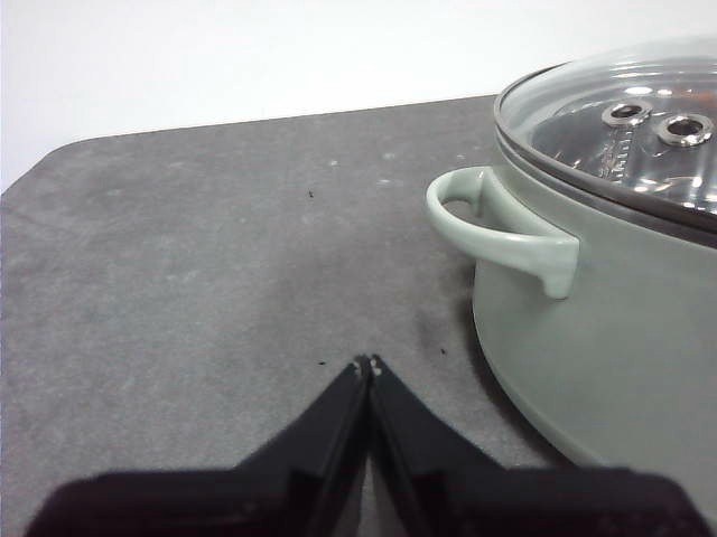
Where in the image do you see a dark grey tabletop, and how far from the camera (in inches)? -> <203, 247>, 17.3 inches
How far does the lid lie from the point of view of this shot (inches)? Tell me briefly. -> Roughly 10.1 inches from the viewpoint.
